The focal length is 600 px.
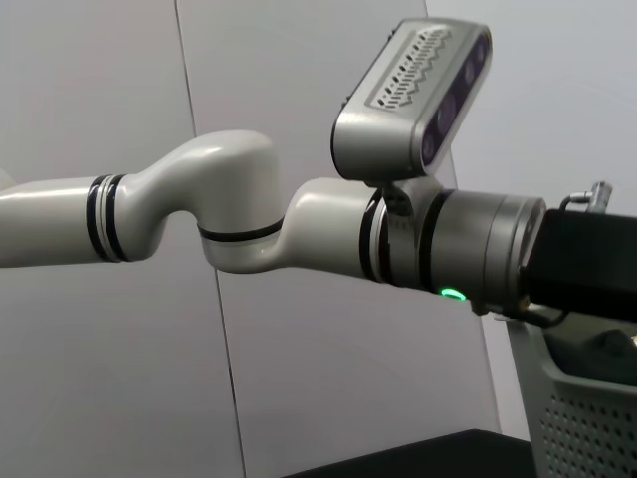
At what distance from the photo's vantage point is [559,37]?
0.741m

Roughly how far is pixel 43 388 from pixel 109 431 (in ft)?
0.283

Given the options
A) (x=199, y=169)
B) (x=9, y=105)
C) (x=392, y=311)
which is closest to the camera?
(x=199, y=169)

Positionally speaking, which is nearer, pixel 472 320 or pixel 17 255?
pixel 17 255

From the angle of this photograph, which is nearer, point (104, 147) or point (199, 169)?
point (199, 169)

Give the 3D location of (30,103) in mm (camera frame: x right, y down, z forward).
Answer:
(-345, -161, 713)

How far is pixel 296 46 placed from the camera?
85.2 cm

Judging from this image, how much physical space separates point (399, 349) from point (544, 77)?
40.6cm

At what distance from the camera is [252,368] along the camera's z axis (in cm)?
75.6

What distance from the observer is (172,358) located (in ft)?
2.362

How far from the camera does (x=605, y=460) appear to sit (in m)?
0.349

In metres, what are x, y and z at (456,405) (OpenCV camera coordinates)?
(0.189, 0.238, 0.873)

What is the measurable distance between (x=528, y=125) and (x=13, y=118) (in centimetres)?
63.6

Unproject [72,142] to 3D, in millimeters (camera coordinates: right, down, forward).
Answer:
(-300, -116, 721)

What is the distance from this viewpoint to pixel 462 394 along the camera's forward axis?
2.887ft

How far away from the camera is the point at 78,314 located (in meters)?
0.692

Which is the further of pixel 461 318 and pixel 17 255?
pixel 461 318

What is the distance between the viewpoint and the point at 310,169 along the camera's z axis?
831mm

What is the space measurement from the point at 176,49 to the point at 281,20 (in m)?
0.158

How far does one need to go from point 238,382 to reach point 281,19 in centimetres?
49.9

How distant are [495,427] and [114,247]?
0.703 m

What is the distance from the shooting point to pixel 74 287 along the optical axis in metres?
0.697

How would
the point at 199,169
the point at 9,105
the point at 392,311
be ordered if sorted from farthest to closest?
the point at 392,311 → the point at 9,105 → the point at 199,169
